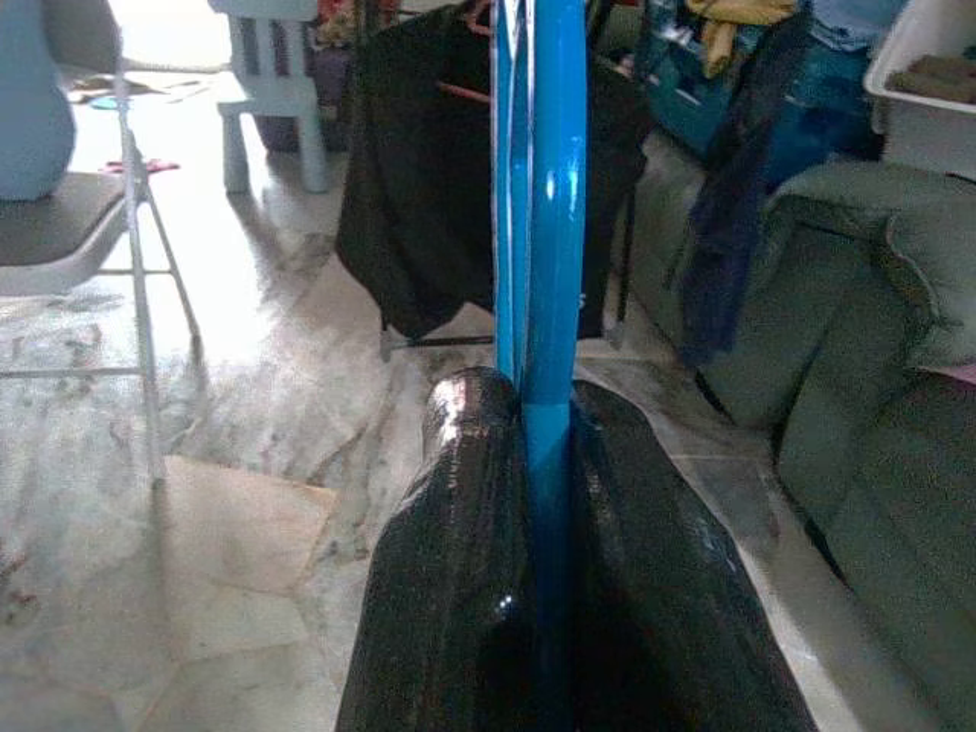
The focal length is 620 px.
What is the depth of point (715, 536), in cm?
6.4
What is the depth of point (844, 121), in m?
1.019
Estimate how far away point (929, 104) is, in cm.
89.7
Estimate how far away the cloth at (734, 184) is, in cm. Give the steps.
Actual size ≈ 7.5 cm
Opposite edges: (706, 177), (763, 191)
Size in the image = √((763 - 706)² + (191 - 177)²) = 59 px
Distance from the camera = focal length · actual size / size in the image = 620 · 7.5 / 59 = 78.8 cm
